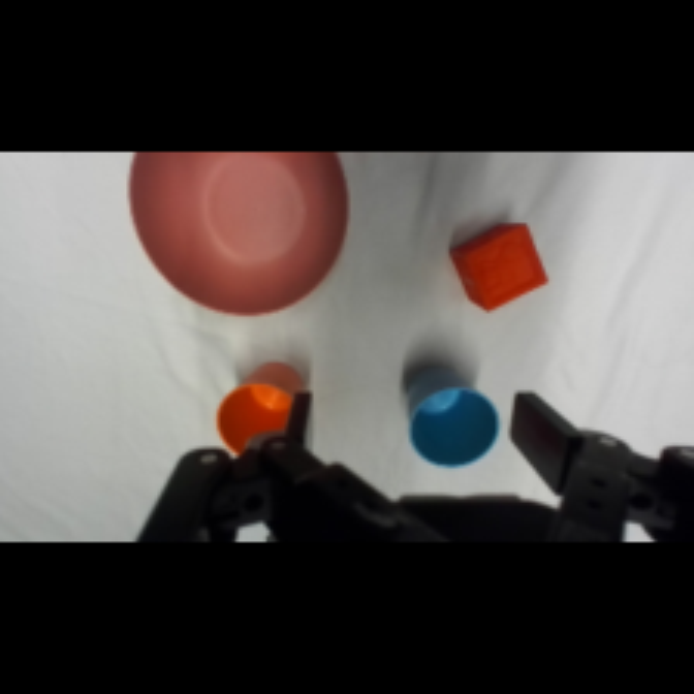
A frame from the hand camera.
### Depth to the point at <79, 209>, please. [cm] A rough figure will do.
36cm.

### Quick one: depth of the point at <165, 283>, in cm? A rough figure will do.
38cm.

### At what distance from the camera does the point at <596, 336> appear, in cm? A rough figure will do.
39cm.

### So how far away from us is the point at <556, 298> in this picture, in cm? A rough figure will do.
38cm.

